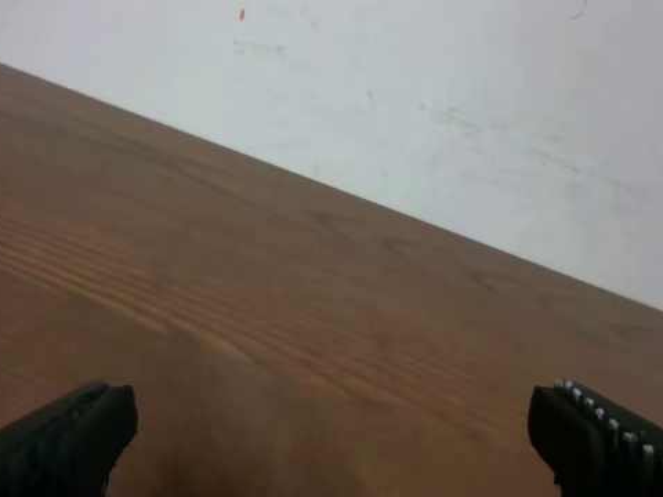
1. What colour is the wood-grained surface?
Brown
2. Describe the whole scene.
A brown surface with visible wood grain fills most of the view, and its far edge slopes down to the right. Beyond it is a pale, scuffed background with a small red mark near the top. Two dark gripper fingers poke in at the bottom corners, and nothing is lying on the surface.
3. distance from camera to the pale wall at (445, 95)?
It's roughly 547 mm from the lens.
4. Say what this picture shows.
An empty wood-grained surface in front of a pale, marked background, with the dark tips of a gripper at the lower corners.
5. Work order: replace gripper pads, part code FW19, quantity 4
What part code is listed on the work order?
FW19
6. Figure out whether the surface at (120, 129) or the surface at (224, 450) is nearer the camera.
The closer one is the surface at (224, 450).
